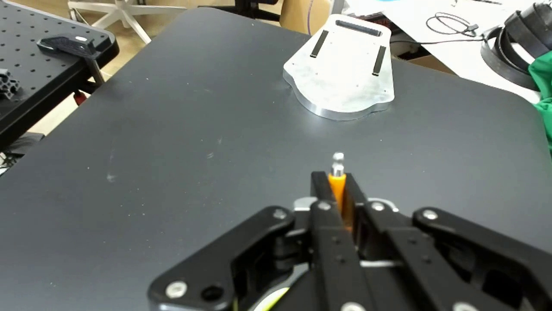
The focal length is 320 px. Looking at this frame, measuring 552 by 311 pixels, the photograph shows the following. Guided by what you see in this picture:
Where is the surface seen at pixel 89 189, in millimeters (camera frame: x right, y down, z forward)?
(-232, 40, 390)

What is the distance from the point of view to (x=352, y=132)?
1.586 feet

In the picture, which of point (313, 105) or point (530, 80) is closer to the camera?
point (313, 105)

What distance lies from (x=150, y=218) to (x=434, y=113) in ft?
1.517

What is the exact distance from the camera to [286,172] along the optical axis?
1.409 feet

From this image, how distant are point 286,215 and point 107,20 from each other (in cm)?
194.0

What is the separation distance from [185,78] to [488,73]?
596 millimetres

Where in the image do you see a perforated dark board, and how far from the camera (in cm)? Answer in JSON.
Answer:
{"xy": [43, 56], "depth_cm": 50.2}

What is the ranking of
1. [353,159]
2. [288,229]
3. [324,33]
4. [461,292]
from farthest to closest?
[324,33], [353,159], [288,229], [461,292]

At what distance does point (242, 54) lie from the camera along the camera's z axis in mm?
578

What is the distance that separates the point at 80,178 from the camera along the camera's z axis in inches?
15.69

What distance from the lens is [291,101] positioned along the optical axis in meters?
0.514

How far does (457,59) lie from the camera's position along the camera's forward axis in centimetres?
67.2

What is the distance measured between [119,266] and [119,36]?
5.712ft

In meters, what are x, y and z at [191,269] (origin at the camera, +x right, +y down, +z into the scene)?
(-0.025, 0.032, 0.091)

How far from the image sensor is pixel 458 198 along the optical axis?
1.403ft

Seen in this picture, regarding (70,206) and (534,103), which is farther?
(534,103)

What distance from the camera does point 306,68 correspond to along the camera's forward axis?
537 millimetres
